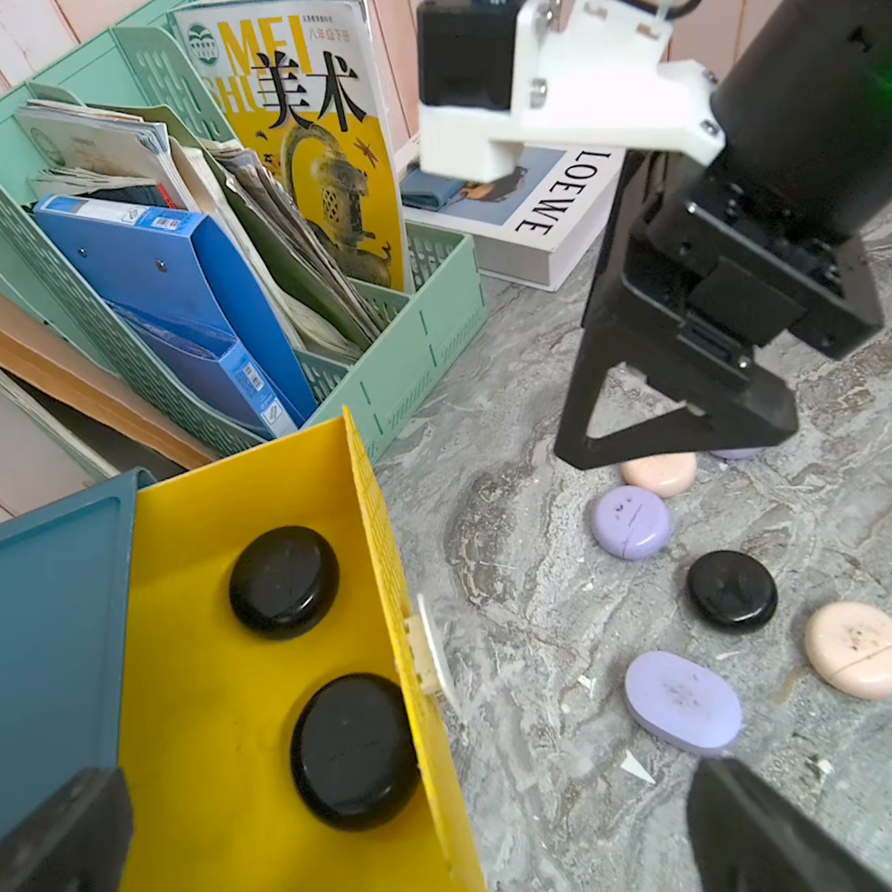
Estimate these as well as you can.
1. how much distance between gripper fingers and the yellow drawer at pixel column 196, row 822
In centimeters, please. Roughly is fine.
About 16 centimeters.
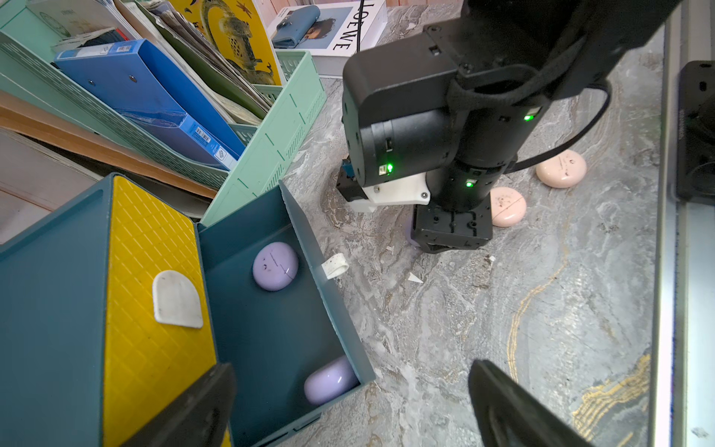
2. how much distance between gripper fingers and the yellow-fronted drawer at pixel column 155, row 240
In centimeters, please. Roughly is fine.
About 17 centimeters.
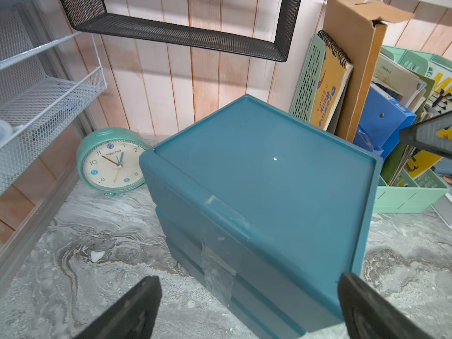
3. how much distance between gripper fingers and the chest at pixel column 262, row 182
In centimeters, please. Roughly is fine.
About 9 centimeters.
